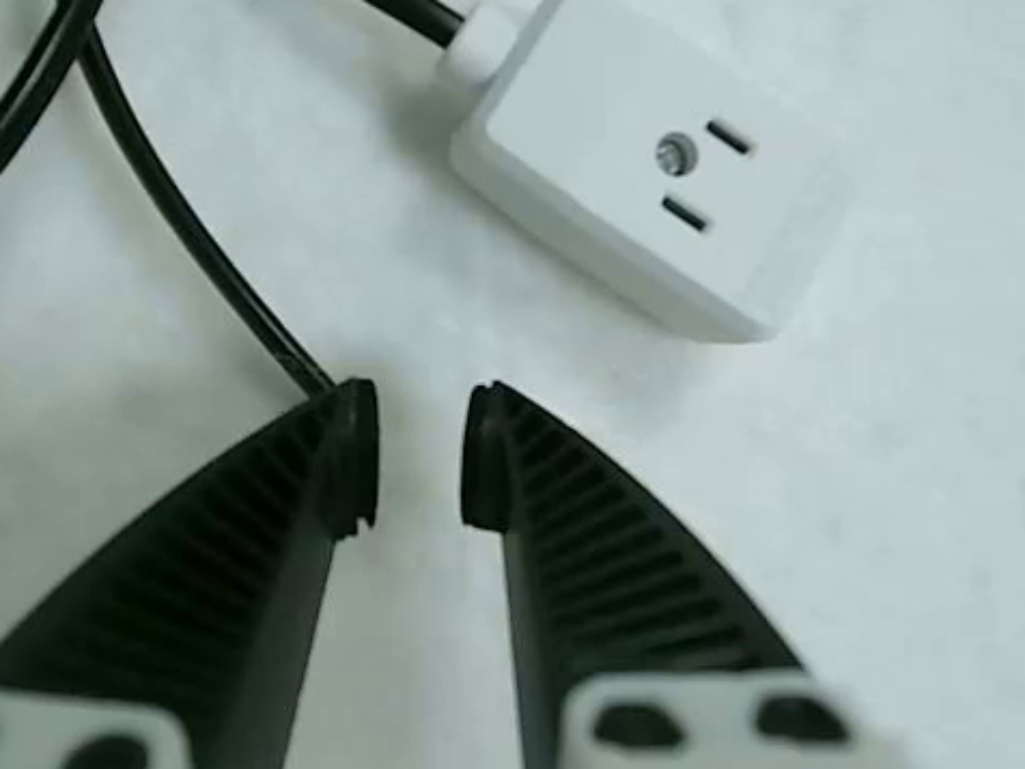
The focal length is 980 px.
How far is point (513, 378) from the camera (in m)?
0.167
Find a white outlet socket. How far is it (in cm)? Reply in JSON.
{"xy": [647, 188], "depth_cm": 14.5}
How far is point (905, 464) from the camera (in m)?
0.180
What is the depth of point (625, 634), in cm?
8.9
